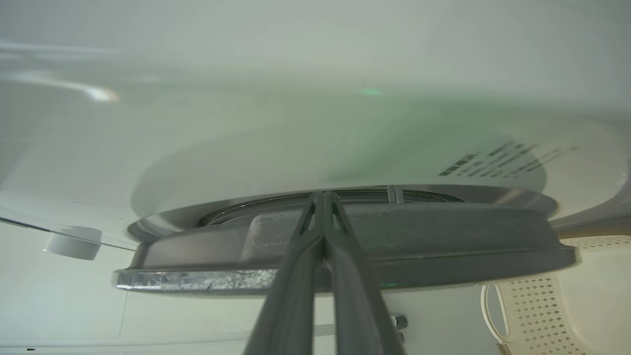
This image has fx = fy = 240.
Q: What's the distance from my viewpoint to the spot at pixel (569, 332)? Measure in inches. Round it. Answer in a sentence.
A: In camera coordinates, the spot at pixel (569, 332) has a depth of 15 in.
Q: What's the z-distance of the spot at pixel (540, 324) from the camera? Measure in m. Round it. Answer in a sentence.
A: The camera is separated from the spot at pixel (540, 324) by 0.41 m.
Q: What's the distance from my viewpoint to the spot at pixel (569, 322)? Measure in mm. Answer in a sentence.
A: Relative to the camera, the spot at pixel (569, 322) sits at a depth of 389 mm.
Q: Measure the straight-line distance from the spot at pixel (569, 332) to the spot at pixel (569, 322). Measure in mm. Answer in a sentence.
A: Measured in 3D, the distance from the spot at pixel (569, 332) to the spot at pixel (569, 322) is 18 mm.
